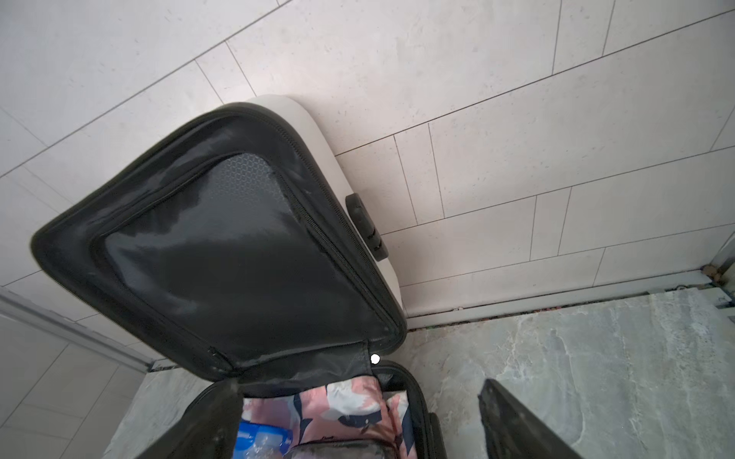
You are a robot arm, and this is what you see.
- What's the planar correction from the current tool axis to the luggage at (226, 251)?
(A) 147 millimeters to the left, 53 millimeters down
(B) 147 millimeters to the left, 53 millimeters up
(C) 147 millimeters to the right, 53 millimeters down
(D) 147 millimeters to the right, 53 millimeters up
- (A) 147 millimeters to the left, 53 millimeters down
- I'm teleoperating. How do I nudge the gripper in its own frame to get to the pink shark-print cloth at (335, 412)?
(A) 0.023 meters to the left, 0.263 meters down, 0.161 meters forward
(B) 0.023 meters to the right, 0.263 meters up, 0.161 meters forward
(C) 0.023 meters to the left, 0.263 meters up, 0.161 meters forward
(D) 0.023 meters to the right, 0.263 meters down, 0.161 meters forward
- (A) 0.023 meters to the left, 0.263 meters down, 0.161 meters forward
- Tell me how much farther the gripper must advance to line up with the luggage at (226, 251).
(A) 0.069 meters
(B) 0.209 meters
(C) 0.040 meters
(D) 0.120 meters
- (B) 0.209 meters
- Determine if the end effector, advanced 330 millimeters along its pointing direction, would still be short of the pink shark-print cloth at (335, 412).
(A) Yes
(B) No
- (B) No
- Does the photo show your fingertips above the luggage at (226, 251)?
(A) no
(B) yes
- (A) no
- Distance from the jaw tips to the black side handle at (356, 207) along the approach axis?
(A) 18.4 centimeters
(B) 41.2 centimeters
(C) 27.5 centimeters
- (A) 18.4 centimeters
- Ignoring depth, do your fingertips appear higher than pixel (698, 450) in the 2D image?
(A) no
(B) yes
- (B) yes
